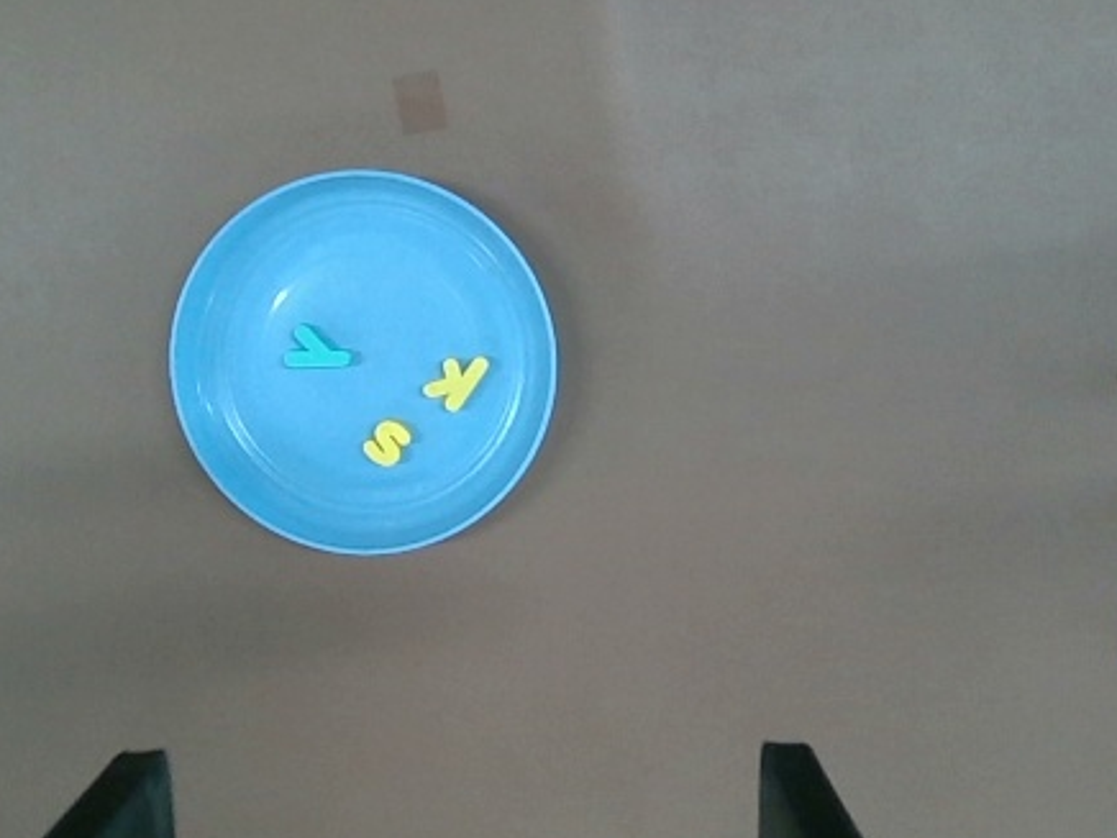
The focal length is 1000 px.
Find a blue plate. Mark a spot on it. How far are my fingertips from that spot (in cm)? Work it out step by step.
Where the fingertips would meet: pixel (471, 766), depth ≈ 16.4 cm
Blue plate: pixel (362, 329), depth ≈ 52.5 cm
Ahead = object depth − fingertip depth = 52.5 − 16.4 = 36.1 cm
Right of the fingertips ≈ -8.0 cm
Down from the fingertips ≈ -9.5 cm
Straight-line distance = √(ahead² + right² + down²) = √(36.1² + (-8.0)² + (-9.5)²) = 38.2 cm
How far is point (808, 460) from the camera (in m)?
0.542
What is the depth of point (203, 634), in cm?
55.1
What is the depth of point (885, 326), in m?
0.533
